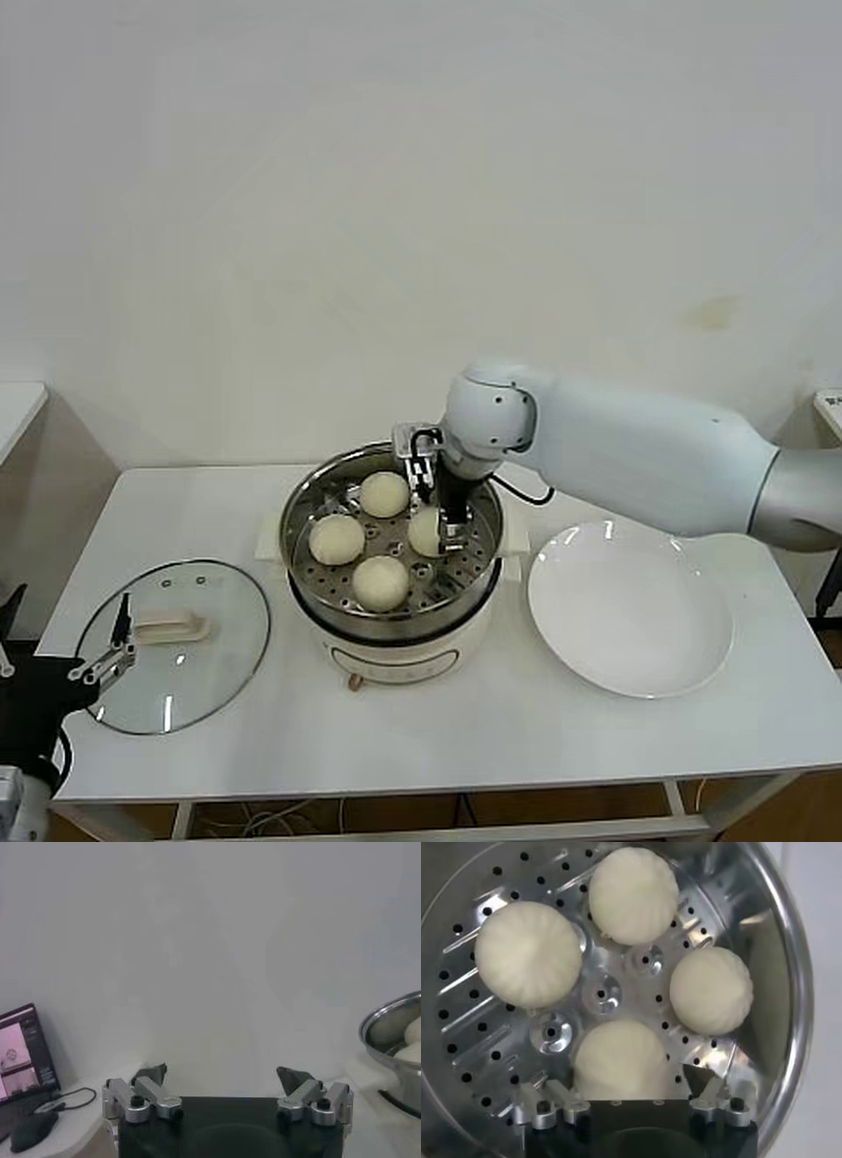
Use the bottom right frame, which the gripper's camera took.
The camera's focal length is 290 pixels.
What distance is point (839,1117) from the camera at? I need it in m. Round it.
0.38
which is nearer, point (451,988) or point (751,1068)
point (451,988)
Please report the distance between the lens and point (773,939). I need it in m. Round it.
0.25
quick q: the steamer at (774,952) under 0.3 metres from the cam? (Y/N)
Y.
